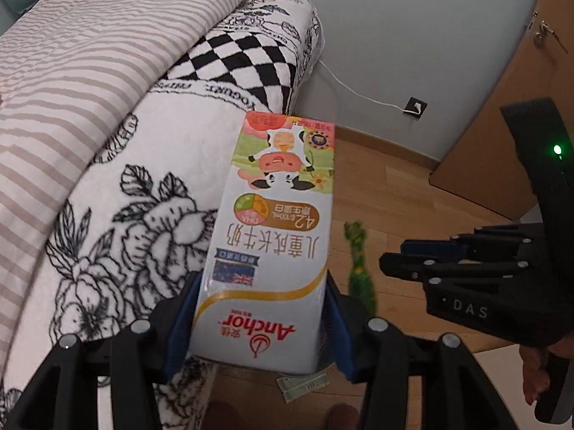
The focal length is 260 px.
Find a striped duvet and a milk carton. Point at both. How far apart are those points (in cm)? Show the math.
Striped duvet: pixel (76, 64), depth ≈ 22.9 cm
Milk carton: pixel (261, 292), depth ≈ 9.3 cm
Difference across the image ≈ 32.1 cm
Depth difference = 22.9 - 9.3 = 13.6 cm
Total distance = √(difference across the image² + depth difference²) = √(32.1² + 13.6²) = 34.9 cm
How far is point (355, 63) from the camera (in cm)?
84.1
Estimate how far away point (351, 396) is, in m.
0.63
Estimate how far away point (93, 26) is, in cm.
32.7
